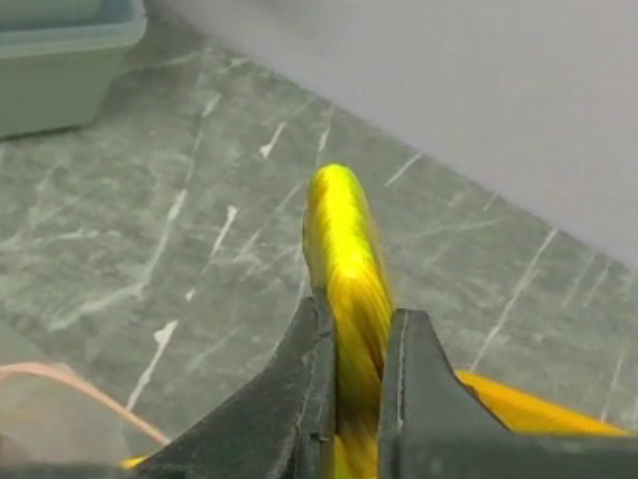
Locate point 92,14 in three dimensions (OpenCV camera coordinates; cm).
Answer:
(-14.5, -14.6, 55.8)

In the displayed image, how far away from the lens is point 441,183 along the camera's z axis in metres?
0.76

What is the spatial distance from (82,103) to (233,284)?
167mm

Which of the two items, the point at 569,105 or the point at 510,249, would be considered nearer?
the point at 569,105

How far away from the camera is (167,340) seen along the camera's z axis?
58.5cm

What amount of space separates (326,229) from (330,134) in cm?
60.5

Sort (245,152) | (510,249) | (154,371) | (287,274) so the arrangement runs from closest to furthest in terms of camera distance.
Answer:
(154,371) → (287,274) → (245,152) → (510,249)

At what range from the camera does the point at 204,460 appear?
8.1cm

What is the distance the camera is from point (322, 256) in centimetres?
14.6

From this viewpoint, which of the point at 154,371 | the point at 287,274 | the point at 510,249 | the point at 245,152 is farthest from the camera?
the point at 510,249

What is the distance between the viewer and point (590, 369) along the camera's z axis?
0.71 m

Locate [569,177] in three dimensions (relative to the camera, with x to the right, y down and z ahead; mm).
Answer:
(228, -57, 747)

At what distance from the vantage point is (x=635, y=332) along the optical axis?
0.75m

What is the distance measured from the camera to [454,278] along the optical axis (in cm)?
70.9

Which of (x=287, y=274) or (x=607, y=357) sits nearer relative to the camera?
(x=287, y=274)

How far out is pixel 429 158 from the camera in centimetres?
77.6

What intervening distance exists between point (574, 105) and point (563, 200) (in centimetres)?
11.1

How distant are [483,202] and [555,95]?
5.04 inches

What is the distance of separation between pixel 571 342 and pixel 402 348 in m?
0.64

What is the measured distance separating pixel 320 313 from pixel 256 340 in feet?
1.57

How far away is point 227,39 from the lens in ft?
2.49

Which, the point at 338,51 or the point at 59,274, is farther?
the point at 338,51

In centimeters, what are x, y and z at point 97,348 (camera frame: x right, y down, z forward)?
(-14.1, 7.0, 56.3)
